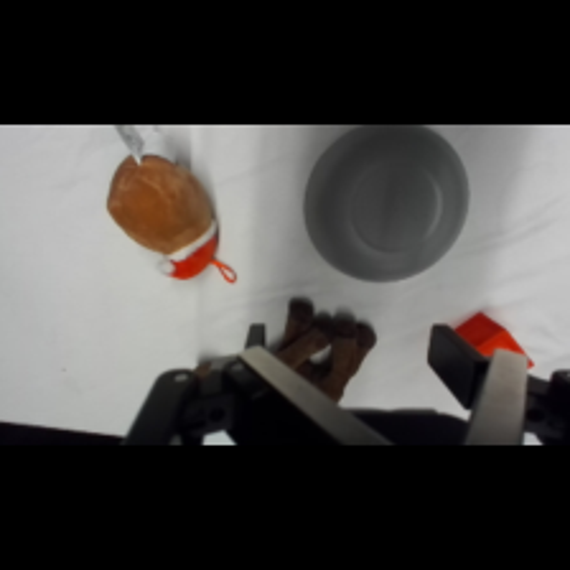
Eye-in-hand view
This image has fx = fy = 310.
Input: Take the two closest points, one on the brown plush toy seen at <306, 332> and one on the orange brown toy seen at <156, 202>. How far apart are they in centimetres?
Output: 7.5 cm
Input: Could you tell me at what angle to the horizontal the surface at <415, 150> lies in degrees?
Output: 20°
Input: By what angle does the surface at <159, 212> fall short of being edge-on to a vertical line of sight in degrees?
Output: 75°
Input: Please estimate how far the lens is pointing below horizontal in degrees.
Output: 74°
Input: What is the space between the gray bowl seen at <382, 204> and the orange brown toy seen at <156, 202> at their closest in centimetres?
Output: 9.6 cm
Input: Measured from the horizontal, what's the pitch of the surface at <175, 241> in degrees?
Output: 46°
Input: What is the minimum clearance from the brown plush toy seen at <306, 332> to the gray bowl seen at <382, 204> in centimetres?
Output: 6.2 cm
